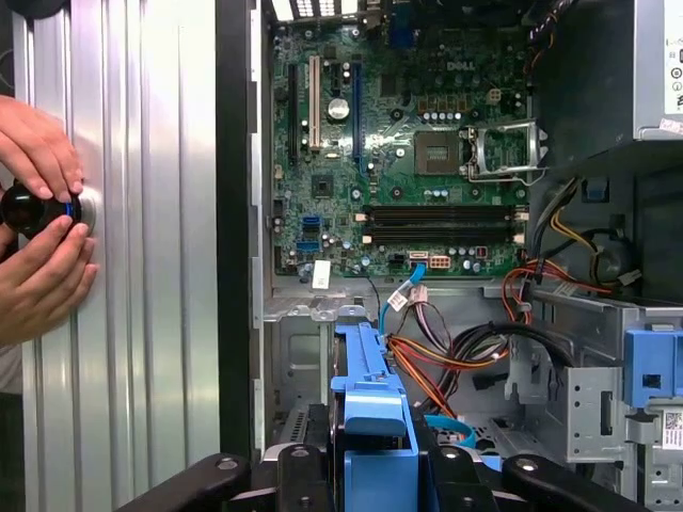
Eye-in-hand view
Give the depth of the surface at <333, 52> relative to the camera. Round it.
Looks like 16 in.
How far is the disk @ <367, 421> from me, looking through this camera? Round it.
It's about 5 in away.
From this vantage point, how far off is the black knob @ <27, 208>? Round it.
It's roughly 15 in from the lens.
Which has the lower depth value, the surface at <322, 350> or the surface at <105, 76>?
The surface at <322, 350> is closer to the camera.
Now find how far the surface at <105, 76> is from the disk @ <367, 421>. Round it.
I get 18 in.
How much further from the camera does the surface at <174, 357> appear to be than the surface at <616, 400>? Round it.
Roughly 7 in farther from the camera.
What's the camera's distance to the surface at <351, 49>? Round it.
Somewhere near 16 in.
